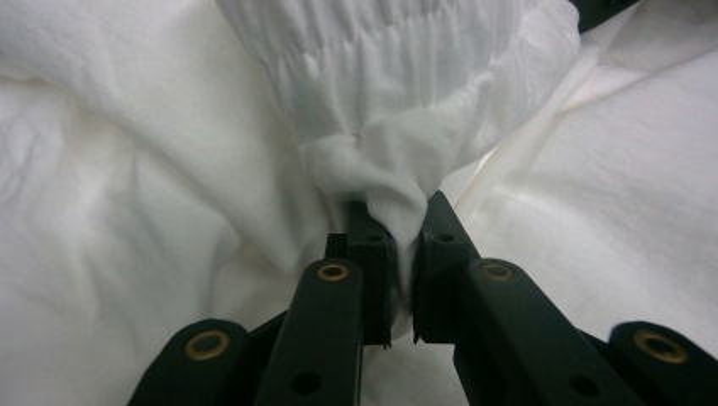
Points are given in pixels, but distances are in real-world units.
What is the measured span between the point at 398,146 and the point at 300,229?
0.05m

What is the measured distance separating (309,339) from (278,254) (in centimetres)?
6.7

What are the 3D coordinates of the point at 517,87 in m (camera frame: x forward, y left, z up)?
(0.108, -0.047, 0.035)

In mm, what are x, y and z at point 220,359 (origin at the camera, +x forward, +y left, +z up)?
(55, 21, -23)

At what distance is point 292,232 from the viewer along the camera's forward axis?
0.401ft

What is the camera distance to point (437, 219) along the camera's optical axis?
3.43 inches

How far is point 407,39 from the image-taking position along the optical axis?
0.09 metres

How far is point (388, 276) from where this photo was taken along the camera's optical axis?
0.08 m

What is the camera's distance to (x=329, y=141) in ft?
0.31

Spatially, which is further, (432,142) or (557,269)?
(557,269)

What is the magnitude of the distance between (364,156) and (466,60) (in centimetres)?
3.8

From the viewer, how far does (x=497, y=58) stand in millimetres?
105

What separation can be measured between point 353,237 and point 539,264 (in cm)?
9.9

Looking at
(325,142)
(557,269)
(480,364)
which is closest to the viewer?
(480,364)

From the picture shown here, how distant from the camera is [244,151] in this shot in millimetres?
124

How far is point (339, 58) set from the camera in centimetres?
8.8

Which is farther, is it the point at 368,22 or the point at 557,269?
the point at 557,269

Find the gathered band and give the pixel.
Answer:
(381, 51)
